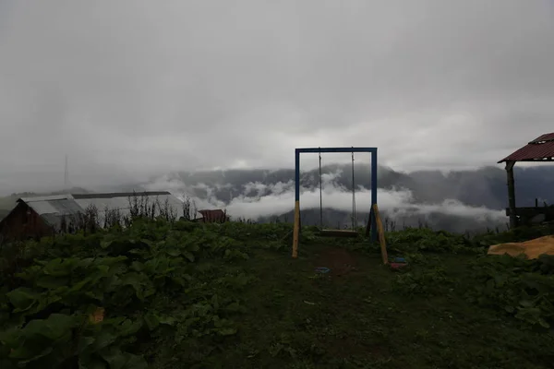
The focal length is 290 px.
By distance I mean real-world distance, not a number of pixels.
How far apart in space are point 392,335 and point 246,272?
114 inches

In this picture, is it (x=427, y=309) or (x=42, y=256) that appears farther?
(x=42, y=256)

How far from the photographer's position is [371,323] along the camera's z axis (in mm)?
4109

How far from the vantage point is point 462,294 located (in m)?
4.93

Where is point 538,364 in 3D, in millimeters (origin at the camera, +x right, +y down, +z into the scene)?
(2948, 2033, 3260)

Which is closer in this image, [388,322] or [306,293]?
[388,322]

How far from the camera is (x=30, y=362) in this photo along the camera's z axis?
2717 mm

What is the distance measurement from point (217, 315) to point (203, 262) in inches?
81.2

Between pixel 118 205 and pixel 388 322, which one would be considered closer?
pixel 388 322

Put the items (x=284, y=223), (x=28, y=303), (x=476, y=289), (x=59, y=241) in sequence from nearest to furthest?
(x=28, y=303)
(x=476, y=289)
(x=59, y=241)
(x=284, y=223)

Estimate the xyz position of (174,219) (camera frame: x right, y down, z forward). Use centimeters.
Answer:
(-357, 120, 1004)

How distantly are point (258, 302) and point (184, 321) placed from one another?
1192mm

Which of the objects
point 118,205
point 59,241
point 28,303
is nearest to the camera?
point 28,303

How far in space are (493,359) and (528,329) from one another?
3.38 ft

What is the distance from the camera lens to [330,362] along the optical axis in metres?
3.26

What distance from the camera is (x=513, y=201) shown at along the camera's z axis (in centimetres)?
1173

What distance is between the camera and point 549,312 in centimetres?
411

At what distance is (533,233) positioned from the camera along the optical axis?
882 cm

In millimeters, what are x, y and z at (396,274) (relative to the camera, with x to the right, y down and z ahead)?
(2414, 1818, 5844)

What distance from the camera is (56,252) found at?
571 cm

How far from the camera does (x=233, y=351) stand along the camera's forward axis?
136 inches

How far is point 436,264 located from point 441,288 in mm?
1424

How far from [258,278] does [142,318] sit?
7.11ft
